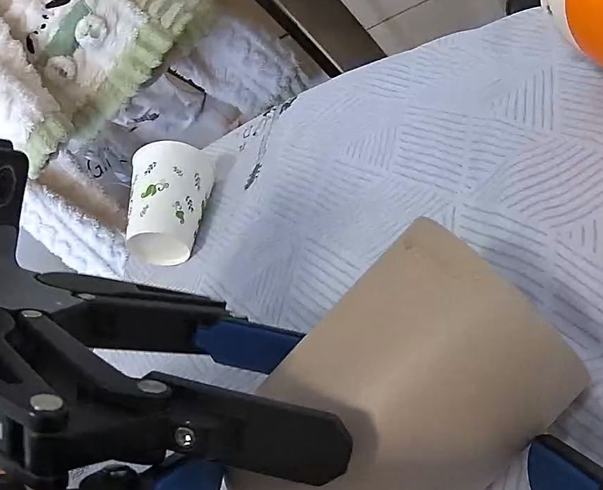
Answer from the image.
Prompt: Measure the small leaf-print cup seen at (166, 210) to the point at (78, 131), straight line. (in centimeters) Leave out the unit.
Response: 44

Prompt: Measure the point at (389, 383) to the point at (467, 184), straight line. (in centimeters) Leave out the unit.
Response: 16

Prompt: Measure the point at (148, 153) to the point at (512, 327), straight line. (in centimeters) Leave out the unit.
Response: 35

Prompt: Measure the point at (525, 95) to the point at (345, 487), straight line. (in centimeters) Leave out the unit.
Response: 22

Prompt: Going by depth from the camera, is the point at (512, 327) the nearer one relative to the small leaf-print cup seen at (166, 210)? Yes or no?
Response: Yes

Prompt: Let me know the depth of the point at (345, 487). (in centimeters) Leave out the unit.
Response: 12

